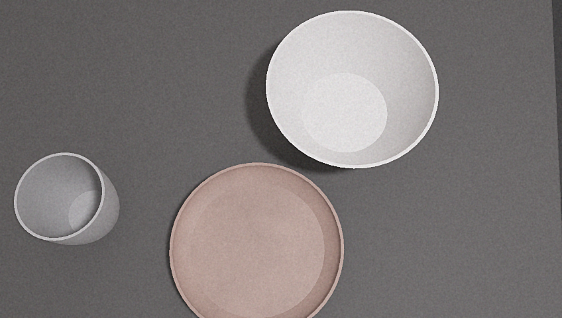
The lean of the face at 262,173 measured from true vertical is 52°.
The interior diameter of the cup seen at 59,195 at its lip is 0.074 m.
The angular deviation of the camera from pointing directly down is 17°.
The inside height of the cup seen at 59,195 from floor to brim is 0.081 m.
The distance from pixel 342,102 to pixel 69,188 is 0.299 m.
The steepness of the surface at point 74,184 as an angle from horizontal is 73°.
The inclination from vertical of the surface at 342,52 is 29°.
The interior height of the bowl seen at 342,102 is 0.066 m.
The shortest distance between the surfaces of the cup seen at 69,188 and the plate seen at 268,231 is 0.054 m.
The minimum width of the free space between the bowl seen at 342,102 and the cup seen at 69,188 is 0.162 m.
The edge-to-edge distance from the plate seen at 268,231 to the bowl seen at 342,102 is 0.026 m.
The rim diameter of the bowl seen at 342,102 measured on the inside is 0.160 m.
